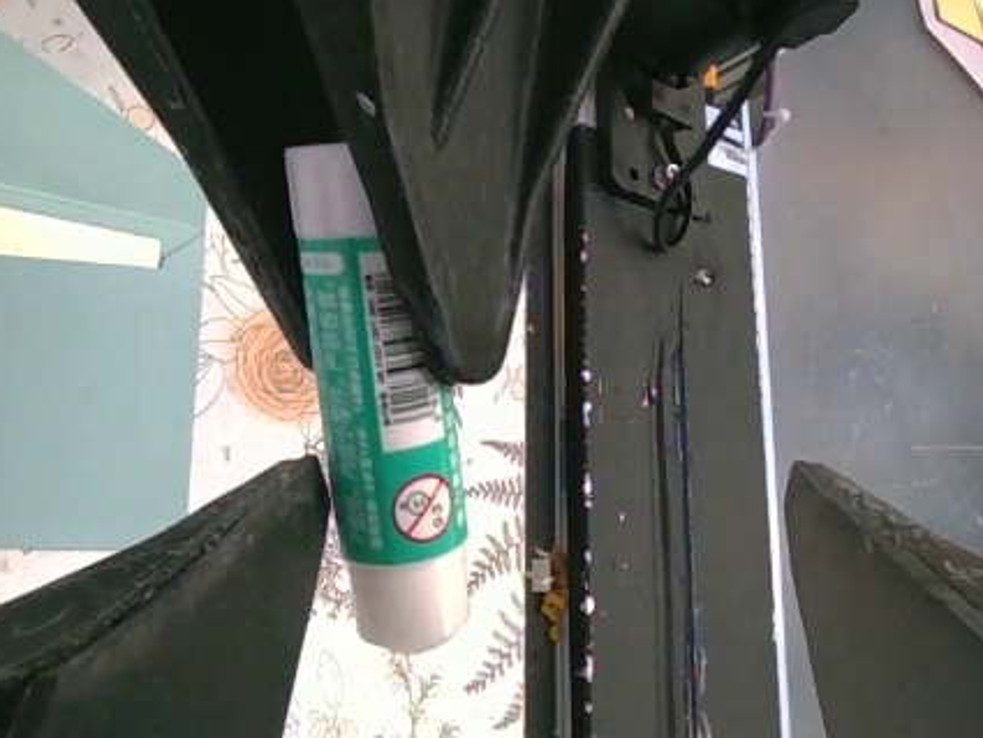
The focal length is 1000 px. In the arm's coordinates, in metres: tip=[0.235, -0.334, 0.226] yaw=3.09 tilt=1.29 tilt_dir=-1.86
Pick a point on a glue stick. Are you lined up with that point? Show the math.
Glue stick: pixel (385, 406)
Where the gripper would land, going straight down: (130, 593)
Gap right in the image: about -0.026 m, after correcting for the viewing angle (in raw pixels, the point is right of the landing spot)
Gap up in the image: about 0.008 m
Image right, in the arm's axes = (cos(yaw), sin(yaw)) = (cos(3.09), sin(3.09)) = (-0.999, 0.052)
Image up, in the arm's axes = (-sin(yaw), cos(yaw)) = (-0.052, -0.999)
Move = gap right * image right + gap up * image up = -0.026 * (-0.999, 0.052) + 0.008 * (-0.052, -0.999) = (0.026, -0.009) m
Goal = tip + move = (0.235, -0.334) + (0.026, -0.009) = (0.261, -0.343) m
Length of the move = sqrt(0.026^2 + (-0.009)^2) = 0.028 m
Lined up (within 0.02 m)? 0.028 >= 0.02, so no
